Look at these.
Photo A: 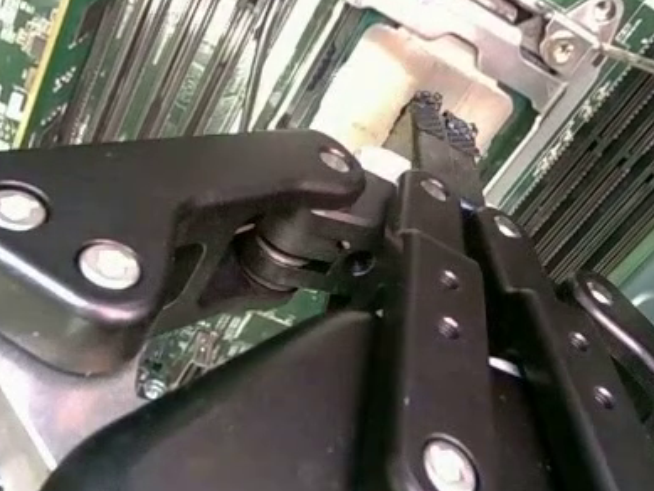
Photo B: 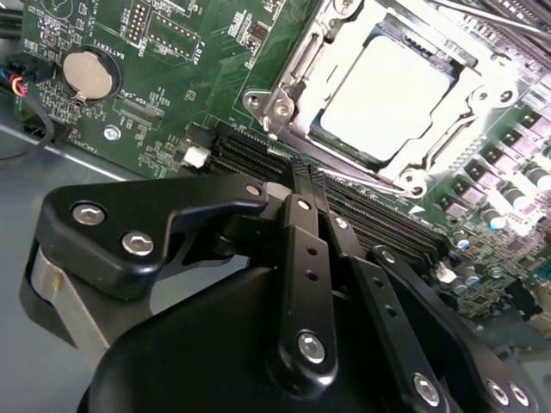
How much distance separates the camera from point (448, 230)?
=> Around 18.9 cm.
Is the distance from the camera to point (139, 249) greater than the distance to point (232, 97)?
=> No.
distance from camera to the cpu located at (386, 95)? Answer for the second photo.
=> Around 13.9 cm.
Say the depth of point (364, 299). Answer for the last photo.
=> Around 8.5 cm.
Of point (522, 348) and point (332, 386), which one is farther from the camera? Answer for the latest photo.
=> Point (522, 348).
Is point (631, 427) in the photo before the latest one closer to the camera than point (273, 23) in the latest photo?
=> Yes.
